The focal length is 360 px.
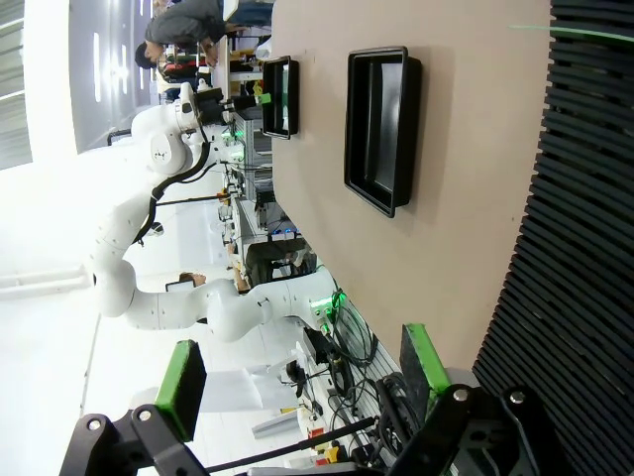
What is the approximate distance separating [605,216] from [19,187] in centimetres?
485.6

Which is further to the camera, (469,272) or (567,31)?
(469,272)

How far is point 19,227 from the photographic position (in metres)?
3.373

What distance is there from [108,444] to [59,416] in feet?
11.578

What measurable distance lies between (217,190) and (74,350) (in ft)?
7.658

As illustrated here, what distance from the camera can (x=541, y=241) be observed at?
0.217 metres

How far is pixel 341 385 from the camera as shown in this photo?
116.1 centimetres

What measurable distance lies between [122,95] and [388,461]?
645.1cm

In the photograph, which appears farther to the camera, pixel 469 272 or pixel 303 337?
pixel 303 337

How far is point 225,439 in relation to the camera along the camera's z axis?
2.268 metres

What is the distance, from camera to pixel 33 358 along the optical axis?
2880 millimetres

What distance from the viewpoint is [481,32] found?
9.80 inches

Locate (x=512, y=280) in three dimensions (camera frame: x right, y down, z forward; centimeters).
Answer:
(15.0, 2.6, 24.8)

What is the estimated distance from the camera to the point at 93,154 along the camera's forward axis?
3.447 m

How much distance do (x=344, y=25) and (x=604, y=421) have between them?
585mm

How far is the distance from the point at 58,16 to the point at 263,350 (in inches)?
165.50

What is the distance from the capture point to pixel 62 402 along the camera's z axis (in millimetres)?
2503

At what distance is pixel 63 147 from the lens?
3.259 m

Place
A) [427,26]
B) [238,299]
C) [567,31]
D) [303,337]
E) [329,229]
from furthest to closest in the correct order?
[303,337] → [238,299] → [329,229] → [427,26] → [567,31]

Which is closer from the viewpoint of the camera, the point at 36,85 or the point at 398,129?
the point at 398,129

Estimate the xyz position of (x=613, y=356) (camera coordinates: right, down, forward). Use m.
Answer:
(0.185, 0.069, 0.162)

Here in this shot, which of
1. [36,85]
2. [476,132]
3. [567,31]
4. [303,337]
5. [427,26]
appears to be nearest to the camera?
[567,31]

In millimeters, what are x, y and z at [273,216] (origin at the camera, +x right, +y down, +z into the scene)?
(-422, -277, 3402)
